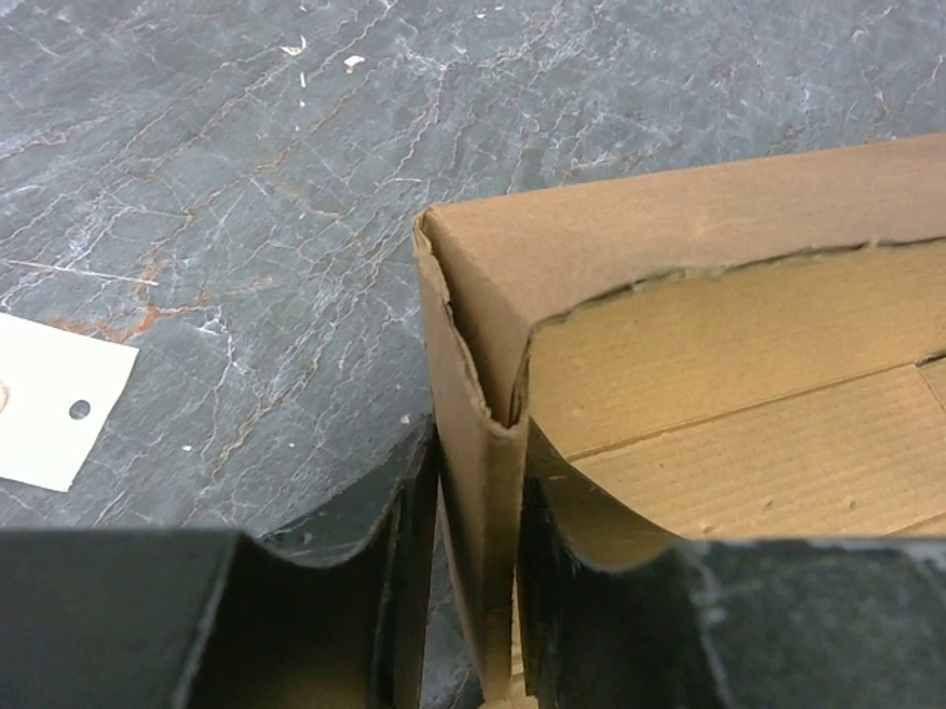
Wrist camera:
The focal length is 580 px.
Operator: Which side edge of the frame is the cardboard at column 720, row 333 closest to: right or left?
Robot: Right
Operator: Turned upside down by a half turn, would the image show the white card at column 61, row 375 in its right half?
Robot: Yes
